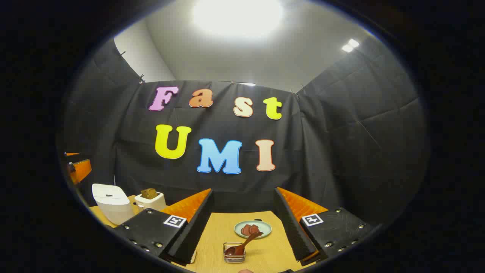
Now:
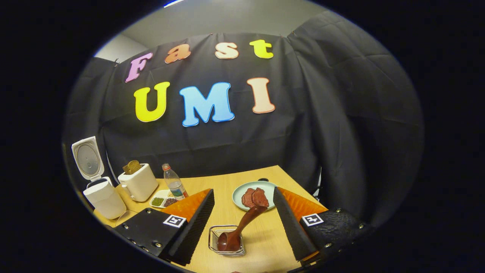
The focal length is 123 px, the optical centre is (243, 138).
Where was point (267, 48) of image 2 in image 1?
[277, 108]
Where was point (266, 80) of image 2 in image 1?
[272, 142]
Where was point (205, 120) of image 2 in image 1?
[216, 170]
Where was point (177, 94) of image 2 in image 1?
[196, 142]
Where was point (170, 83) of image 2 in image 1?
[192, 129]
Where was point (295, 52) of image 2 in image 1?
[301, 113]
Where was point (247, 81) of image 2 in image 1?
[256, 142]
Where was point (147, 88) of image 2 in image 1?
[170, 127]
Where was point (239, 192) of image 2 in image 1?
[239, 226]
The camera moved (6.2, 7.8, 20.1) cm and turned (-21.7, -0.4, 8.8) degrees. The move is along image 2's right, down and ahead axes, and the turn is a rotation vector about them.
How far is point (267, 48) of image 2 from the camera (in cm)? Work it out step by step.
Same point in image 1: (277, 108)
Lens distortion: too large to triangulate
Depth by eye ≈ 77.0 cm
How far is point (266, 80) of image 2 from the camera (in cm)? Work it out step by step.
Same point in image 1: (272, 142)
Lens distortion: too large to triangulate
Depth by eye ≈ 78.4 cm
